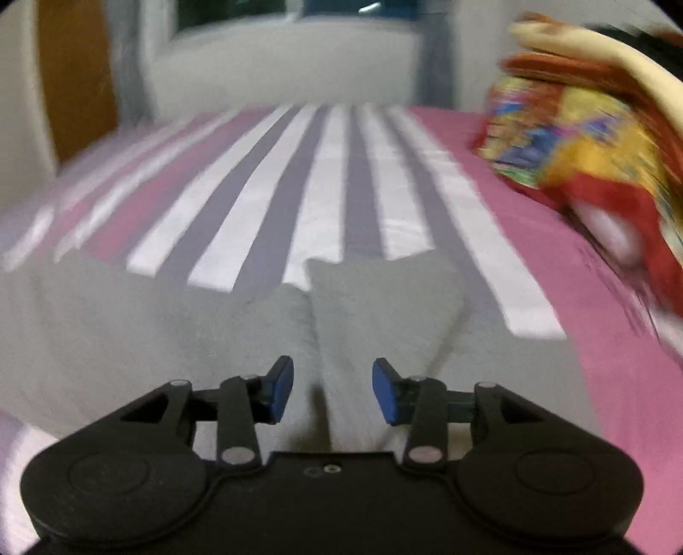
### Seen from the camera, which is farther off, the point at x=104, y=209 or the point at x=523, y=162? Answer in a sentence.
Of the point at x=104, y=209 and the point at x=523, y=162, the one farther from the camera is the point at x=523, y=162.

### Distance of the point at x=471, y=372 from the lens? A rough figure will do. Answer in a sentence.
The camera is separated from the point at x=471, y=372 by 9 inches.

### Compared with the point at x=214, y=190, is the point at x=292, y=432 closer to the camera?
yep

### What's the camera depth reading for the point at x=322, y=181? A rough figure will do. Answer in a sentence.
The estimated depth of the point at x=322, y=181 from the camera is 18 inches.

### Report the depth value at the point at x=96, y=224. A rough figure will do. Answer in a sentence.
Relative to the camera, the point at x=96, y=224 sits at a depth of 15 inches.

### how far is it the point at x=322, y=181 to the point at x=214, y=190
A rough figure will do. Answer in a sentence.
A straight line from the point at x=322, y=181 to the point at x=214, y=190 would be 7 inches long.

